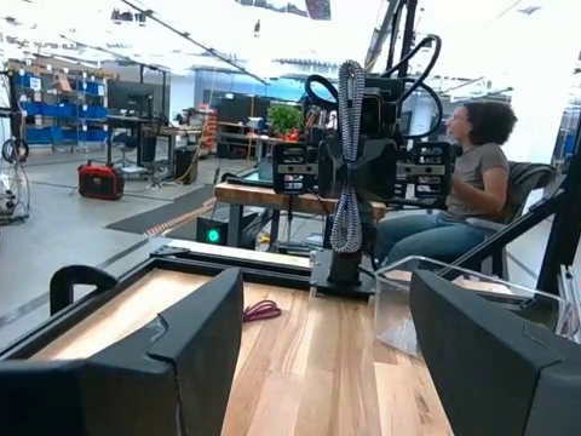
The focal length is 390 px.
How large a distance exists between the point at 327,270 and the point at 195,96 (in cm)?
525.6

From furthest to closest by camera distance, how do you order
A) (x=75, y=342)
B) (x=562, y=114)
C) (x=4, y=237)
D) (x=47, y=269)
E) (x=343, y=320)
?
(x=562, y=114) → (x=4, y=237) → (x=47, y=269) → (x=343, y=320) → (x=75, y=342)

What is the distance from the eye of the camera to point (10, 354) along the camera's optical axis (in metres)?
0.454

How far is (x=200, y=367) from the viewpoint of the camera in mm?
71

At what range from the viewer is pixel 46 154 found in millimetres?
5592

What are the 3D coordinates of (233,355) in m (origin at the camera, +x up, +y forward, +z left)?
(-0.033, 0.094, 0.014)

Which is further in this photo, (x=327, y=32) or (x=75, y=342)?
(x=327, y=32)

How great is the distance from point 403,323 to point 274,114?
7.704ft

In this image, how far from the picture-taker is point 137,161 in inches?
220.29

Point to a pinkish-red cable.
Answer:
(263, 311)

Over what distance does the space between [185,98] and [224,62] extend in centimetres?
75.4

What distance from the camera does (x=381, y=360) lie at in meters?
0.528

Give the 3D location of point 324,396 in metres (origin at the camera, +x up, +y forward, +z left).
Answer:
(-0.206, 0.447, -0.040)

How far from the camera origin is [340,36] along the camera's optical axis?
496.6cm

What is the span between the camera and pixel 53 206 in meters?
4.393

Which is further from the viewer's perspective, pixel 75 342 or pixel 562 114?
pixel 562 114

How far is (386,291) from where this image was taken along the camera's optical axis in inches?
23.24

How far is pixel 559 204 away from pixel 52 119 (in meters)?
6.043
